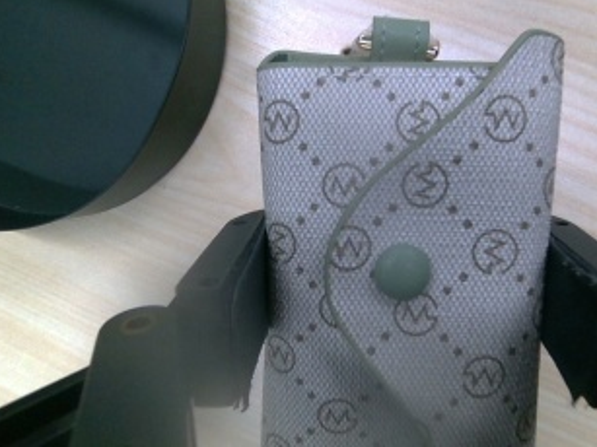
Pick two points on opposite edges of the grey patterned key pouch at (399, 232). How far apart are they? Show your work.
Physical span ≈ 5.3 cm
Opposite edges: (267, 232), (547, 232)
Span in the image = 547 - 267 = 280 px
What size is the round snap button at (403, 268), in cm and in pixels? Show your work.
Physical span ≈ 1.0 cm
Opposite edges: (390, 296), (414, 247)
Span in the image = sqrt((414 - 390)^2 + (296 - 247)^2) = 55 px
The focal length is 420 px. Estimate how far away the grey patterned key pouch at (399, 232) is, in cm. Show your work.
Distance from the camera = focal length * physical span / span in the image = 420 * 5.3 / 280 = 8.0 cm
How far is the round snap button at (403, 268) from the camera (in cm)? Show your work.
Distance from the camera = focal length * physical span / span in the image = 420 * 1.0 / 55 = 7.6 cm
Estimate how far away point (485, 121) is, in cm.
7.3
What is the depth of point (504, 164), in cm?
7.4
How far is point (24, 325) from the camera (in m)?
0.178
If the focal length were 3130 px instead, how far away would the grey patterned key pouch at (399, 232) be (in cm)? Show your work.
Distance from the camera = focal length * physical span / span in the image = 3130 * 5.3 / 280 = 59.2 cm
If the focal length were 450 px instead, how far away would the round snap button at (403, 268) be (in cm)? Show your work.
Distance from the camera = focal length * physical span / span in the image = 450 * 1.0 / 55 = 8.2 cm
